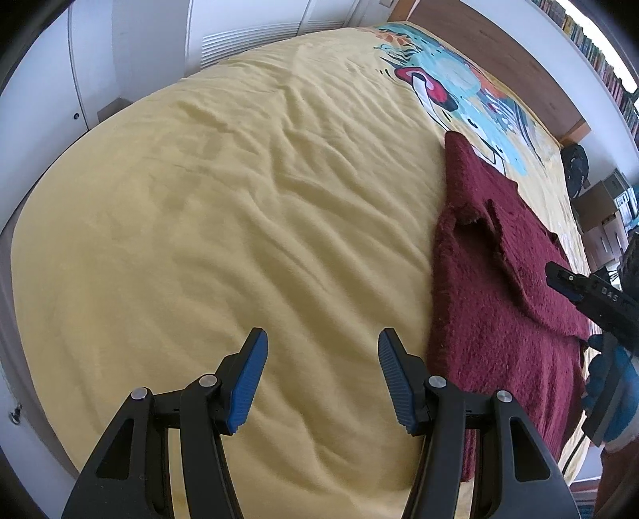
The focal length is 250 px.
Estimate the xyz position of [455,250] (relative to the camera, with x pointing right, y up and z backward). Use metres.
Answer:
(0.127, 0.016, -0.206)

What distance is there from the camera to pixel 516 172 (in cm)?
44.5

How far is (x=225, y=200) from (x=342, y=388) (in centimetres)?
16.8

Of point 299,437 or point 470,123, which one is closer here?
point 299,437

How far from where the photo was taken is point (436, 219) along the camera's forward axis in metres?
0.23

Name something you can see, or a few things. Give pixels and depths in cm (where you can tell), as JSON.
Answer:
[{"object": "dark bag", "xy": [574, 168]}, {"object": "yellow bedspread", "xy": [219, 200], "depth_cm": 18.0}, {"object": "wooden headboard", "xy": [499, 52]}, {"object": "sweater", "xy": [491, 272], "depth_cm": 21.7}]

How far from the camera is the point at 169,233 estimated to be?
6.31 inches

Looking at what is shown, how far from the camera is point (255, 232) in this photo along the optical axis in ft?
0.58

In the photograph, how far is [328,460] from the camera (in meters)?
0.13

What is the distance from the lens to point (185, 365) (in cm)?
13.1

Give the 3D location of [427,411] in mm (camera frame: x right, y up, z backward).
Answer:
(34, -46, -63)

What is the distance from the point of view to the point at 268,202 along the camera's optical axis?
191 mm

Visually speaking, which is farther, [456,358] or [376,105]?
[376,105]

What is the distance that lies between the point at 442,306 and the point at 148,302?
226 mm

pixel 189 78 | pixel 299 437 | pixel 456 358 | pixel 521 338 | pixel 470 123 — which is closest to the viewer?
pixel 299 437

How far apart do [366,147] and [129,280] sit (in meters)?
0.26

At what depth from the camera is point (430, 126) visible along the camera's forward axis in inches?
12.55
